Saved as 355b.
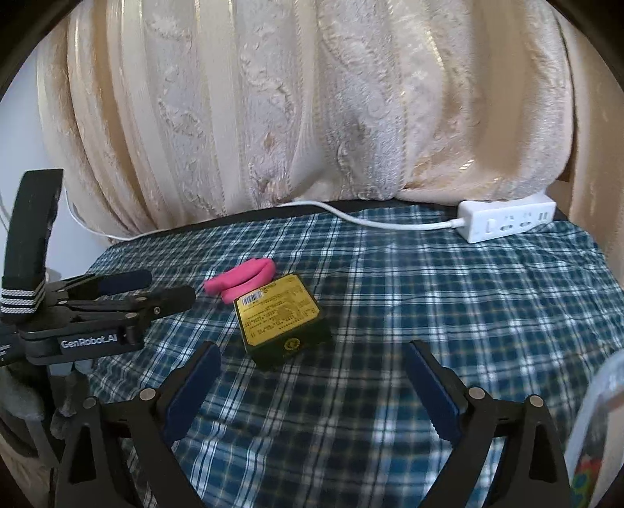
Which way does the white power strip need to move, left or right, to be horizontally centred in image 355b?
Left.
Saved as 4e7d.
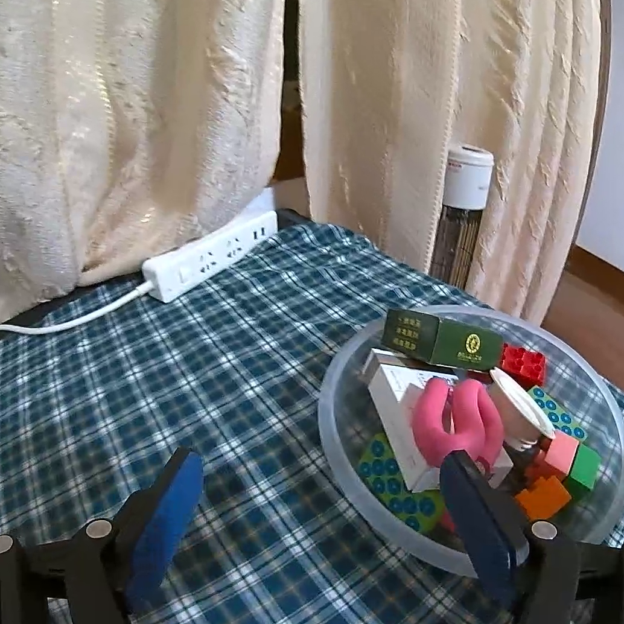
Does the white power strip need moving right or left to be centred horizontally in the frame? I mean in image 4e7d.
Right.
